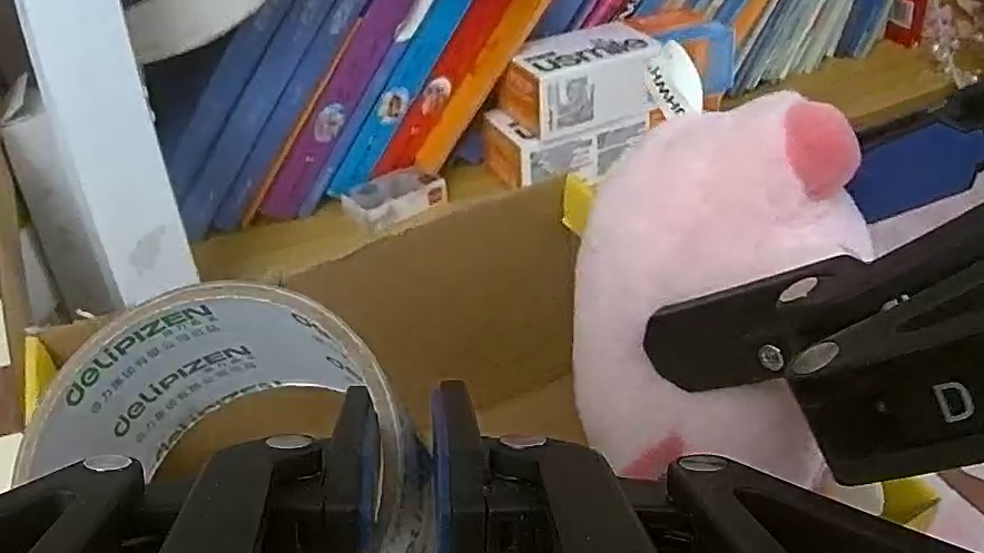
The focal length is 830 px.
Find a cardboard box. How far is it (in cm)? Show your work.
Location: (576, 80)
Opposite edges: (497, 99), (647, 65)
Apparent size = sqrt((647 - 497)^2 + (99 - 65)^2) = 154 px
Real size ≈ 9.0 cm
Distance from the camera = focal length * real size / apparent size = 830 * 9.0 / 154 = 48.5 cm
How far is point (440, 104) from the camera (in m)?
0.495
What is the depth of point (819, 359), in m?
0.098
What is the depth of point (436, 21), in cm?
47.0
